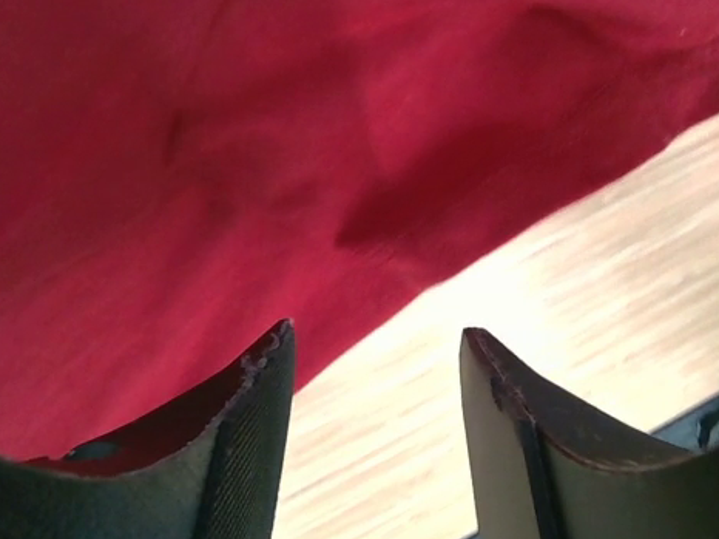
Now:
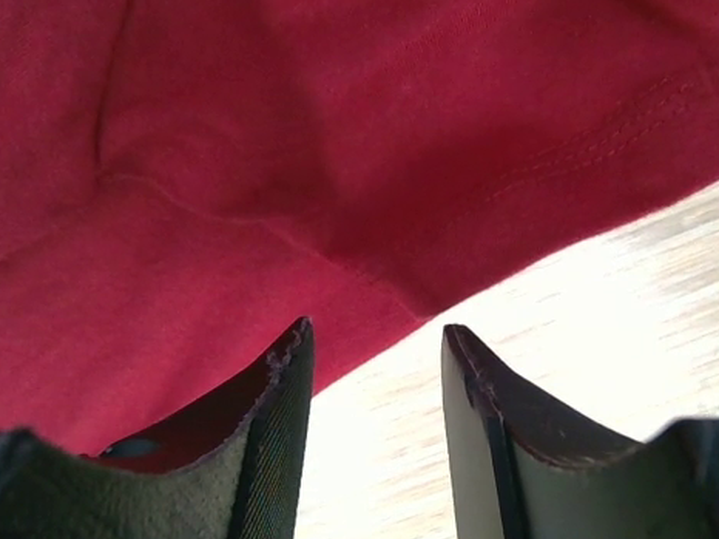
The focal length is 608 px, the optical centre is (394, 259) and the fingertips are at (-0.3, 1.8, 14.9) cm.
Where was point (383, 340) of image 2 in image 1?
[379, 317]
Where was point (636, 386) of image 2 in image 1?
[570, 342]
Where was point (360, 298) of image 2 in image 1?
[361, 282]
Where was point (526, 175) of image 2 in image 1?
[510, 164]
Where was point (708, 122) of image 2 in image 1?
[634, 118]
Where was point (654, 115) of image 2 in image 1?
[598, 114]
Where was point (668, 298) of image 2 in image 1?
[593, 264]
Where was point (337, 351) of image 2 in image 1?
[339, 332]
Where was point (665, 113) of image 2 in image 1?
[605, 112]
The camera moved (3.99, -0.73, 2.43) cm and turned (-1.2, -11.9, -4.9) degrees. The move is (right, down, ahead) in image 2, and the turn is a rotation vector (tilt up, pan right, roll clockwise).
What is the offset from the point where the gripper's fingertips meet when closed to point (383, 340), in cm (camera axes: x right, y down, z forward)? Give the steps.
In image 1: (379, 317)
Lens distortion: small
Without the rotation = (379, 317) rotated by (1.2, 11.9, 4.9) degrees = (502, 309)
Parallax in x = 502 - 383 = 119 px
Pixels from centre = 502 - 394 = 108 px
Depth = (focal length * move right - pixels from centre * move ahead) / parallax = (608 * 3.99 - 108 * 2.43) / 119 = (2425.92 - 262.44) / 119 = 2163.48 / 119 = 18.2 cm
Right of the camera = (x - centre x) * depth / focal length = (383 - 394) * 18.2 / 608 = -0.3 cm
Down from the camera = (y - centre y) * depth / focal length = (340 - 259) * 18.2 / 608 = 2.4 cm
From the fingertips = (right, down, depth) - fingertips = (-0.3, 2.4, 18.2) - (-0.3, 1.8, 14.9) = (0.0, 0.6, 3.3) cm
Between the fingers? no
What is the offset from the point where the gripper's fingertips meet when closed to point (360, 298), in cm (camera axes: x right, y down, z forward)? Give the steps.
In image 1: (361, 282)
Lens distortion: small
Without the rotation = (361, 282) rotated by (1.2, 11.9, 4.9) degrees = (487, 272)
Parallax in x = 487 - 360 = 127 px
Pixels from centre = 487 - 394 = 93 px
Depth = (focal length * move right - pixels from centre * move ahead) / parallax = (608 * 3.99 - 93 * 2.43) / 127 = (2425.92 - 225.99) / 127 = 2199.93 / 127 = 17.3 cm
Right of the camera = (x - centre x) * depth / focal length = (360 - 394) * 17.3 / 608 = -1.0 cm
Down from the camera = (y - centre y) * depth / focal length = (298 - 259) * 17.3 / 608 = 1.1 cm
From the fingertips = (right, down, depth) - fingertips = (-1.0, 1.1, 17.3) - (-0.3, 1.8, 14.9) = (-0.7, -0.7, 2.4) cm
Between the fingers? no
